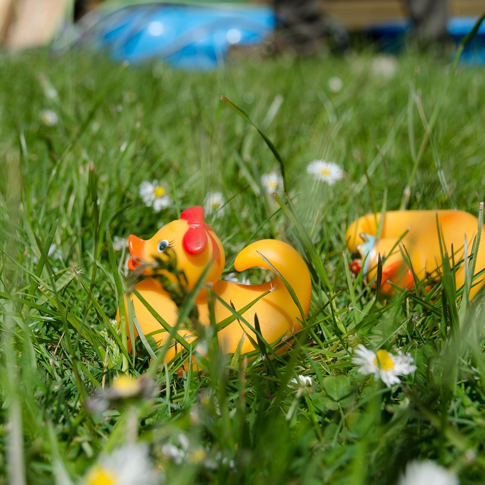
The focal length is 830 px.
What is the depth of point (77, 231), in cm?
45.3
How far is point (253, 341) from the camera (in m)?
0.363
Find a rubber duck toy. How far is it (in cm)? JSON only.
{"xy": [238, 294], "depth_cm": 37.7}
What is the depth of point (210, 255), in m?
0.365
